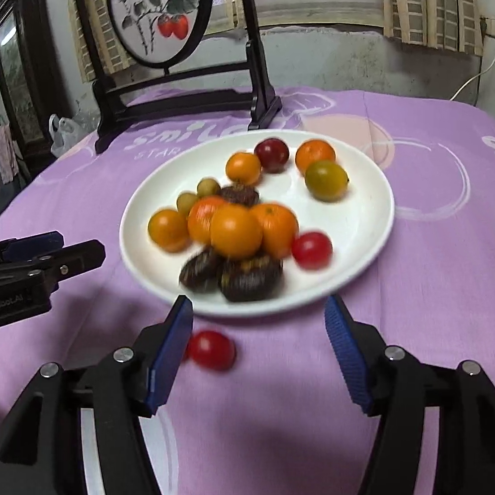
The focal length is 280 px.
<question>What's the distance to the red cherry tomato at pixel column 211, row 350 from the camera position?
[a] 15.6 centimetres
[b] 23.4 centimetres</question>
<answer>[a]</answer>
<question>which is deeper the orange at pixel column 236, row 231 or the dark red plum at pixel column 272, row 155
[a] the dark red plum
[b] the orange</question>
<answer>[a]</answer>
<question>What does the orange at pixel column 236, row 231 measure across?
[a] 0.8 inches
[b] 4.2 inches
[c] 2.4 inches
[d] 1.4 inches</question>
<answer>[d]</answer>
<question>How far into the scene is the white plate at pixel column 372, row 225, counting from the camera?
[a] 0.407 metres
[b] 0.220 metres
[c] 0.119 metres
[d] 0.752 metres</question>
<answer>[b]</answer>
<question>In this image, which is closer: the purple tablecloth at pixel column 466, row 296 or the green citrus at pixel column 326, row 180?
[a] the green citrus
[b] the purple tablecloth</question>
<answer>[b]</answer>
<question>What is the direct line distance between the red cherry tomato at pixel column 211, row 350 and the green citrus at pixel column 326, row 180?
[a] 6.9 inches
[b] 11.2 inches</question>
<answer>[a]</answer>
